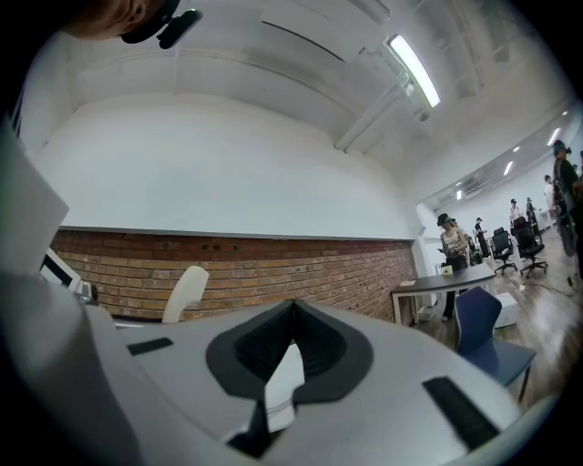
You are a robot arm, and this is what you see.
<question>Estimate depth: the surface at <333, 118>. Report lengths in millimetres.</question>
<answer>Maybe 1715 millimetres.</answer>
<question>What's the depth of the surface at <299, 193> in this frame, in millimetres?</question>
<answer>Approximately 1131 millimetres.</answer>
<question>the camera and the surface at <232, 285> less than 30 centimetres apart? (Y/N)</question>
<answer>N</answer>
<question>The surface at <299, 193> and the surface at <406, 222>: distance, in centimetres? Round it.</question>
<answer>Roughly 249 centimetres.</answer>
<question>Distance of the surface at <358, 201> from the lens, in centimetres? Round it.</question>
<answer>The camera is 155 centimetres from the surface at <358, 201>.</answer>
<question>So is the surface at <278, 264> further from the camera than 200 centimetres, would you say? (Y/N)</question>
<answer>N</answer>
